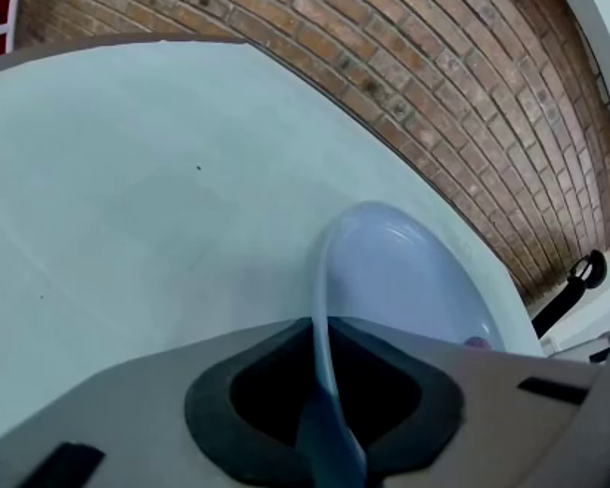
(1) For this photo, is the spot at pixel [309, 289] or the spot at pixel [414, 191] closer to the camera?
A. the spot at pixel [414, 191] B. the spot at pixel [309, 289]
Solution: B. the spot at pixel [309, 289]
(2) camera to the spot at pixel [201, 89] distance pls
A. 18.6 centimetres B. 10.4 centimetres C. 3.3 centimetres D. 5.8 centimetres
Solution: A. 18.6 centimetres
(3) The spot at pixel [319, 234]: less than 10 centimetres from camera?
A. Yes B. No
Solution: B. No
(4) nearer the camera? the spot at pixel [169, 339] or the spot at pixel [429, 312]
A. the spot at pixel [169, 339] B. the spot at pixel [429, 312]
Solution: A. the spot at pixel [169, 339]
